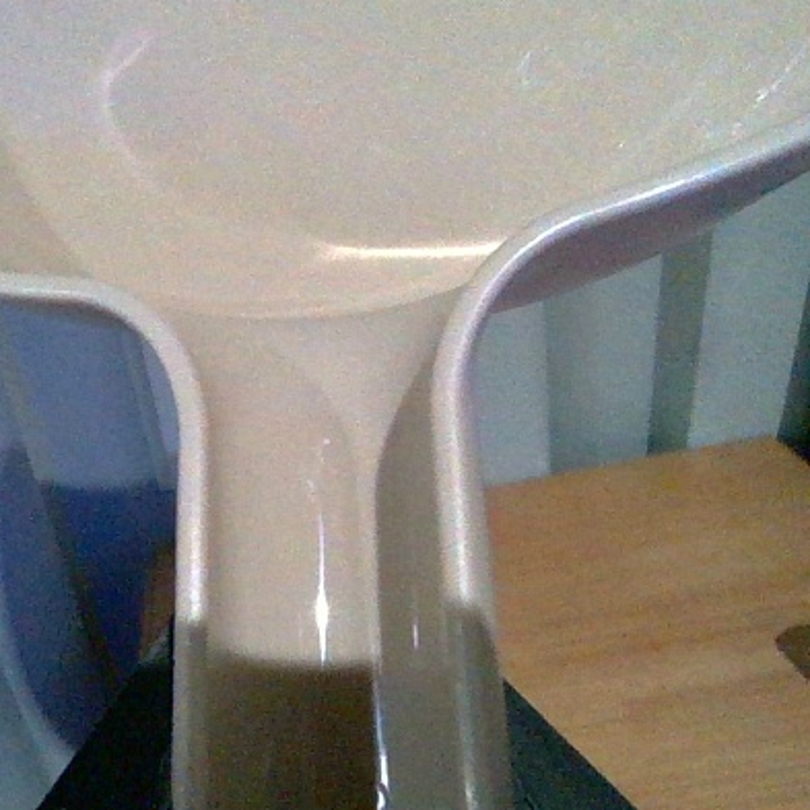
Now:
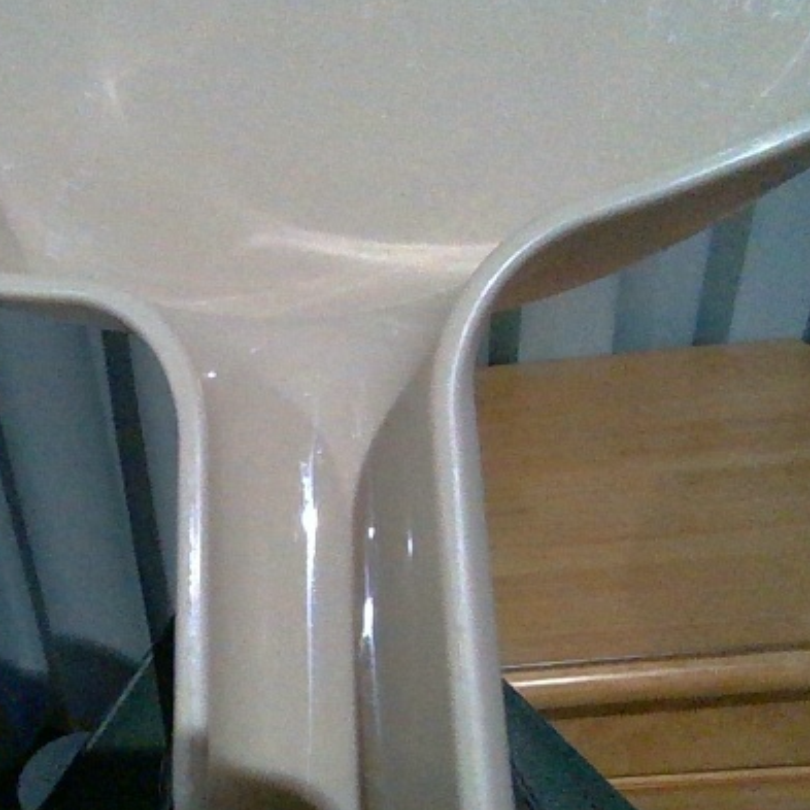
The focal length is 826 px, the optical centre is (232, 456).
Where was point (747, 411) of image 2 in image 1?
[713, 569]
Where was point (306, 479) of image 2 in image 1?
moved
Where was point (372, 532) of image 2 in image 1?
moved
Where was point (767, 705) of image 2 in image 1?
out of view
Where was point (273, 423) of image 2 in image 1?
moved
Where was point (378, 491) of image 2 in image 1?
moved
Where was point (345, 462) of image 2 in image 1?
moved
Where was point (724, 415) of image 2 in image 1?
[685, 579]
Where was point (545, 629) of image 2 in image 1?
out of view
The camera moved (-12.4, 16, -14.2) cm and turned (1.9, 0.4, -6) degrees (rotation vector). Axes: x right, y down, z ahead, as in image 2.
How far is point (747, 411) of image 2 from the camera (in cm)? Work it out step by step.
Match in image 1: (713, 569)
Lens distortion: small
Corrected for the turn = (713, 569) rotated by (-1.9, -0.4, 6) degrees = (692, 646)
Parallax in y = 646 − 411 = 235 px
Pixels from centre = 646 − 456 = 190 px
Depth = (focal length × move down − pixels from centre × move ahead) / parallax = (826 × 16 − 190 × (-14.2)) / 235 = (13216 − (-2698)) / 235 = 15914 / 235 = 67.7 cm
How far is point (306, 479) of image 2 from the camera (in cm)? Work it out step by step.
Match in image 1: it moved, so can't triangulate
Estimated depth ≈ 9.1 cm
